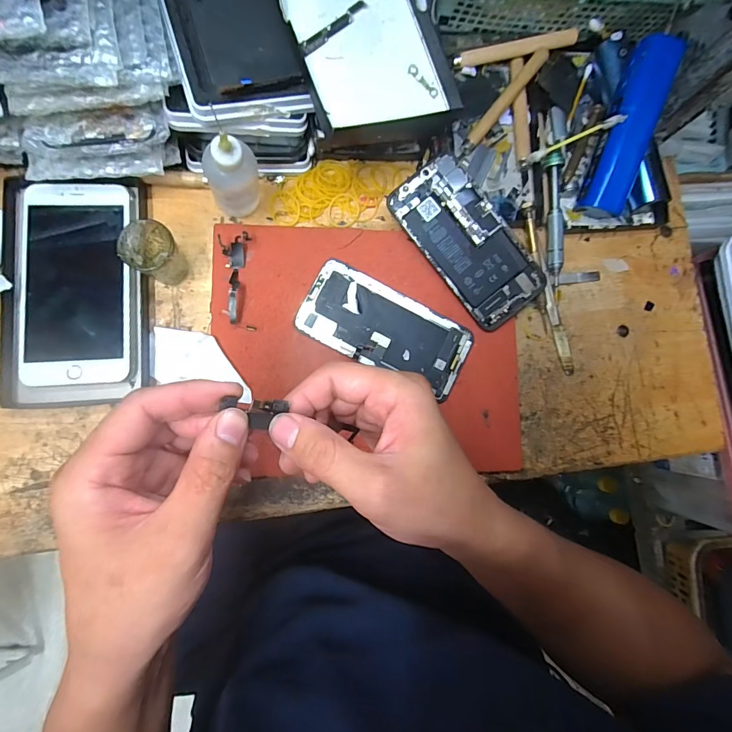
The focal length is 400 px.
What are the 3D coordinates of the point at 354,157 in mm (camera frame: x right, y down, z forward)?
(-10, -180, 349)

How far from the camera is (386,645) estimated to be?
0.964 feet

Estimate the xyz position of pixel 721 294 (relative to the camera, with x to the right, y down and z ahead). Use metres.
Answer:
(0.340, -0.069, 0.386)

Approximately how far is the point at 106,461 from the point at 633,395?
39.8 cm

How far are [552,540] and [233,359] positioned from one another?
10.00 inches

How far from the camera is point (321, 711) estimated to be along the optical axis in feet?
0.822

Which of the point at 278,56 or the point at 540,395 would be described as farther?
the point at 540,395

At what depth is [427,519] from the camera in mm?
195

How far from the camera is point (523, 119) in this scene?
357mm

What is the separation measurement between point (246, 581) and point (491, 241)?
0.395 m

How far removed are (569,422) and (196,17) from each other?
16.31 inches

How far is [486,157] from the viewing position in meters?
0.358

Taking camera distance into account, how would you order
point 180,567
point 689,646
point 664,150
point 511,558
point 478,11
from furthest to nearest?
point 664,150, point 478,11, point 689,646, point 511,558, point 180,567

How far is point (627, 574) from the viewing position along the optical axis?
0.884 ft

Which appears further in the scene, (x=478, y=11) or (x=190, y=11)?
(x=478, y=11)

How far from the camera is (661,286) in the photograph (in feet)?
1.227

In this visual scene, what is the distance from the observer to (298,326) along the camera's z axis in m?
0.327

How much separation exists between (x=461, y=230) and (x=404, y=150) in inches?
3.54

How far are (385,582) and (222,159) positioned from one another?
34.7cm

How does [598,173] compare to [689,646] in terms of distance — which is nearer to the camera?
[689,646]

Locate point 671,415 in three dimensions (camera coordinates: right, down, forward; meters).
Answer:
(0.274, 0.045, 0.362)

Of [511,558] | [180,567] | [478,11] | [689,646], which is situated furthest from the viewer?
[478,11]

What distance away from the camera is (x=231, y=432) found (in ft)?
0.643
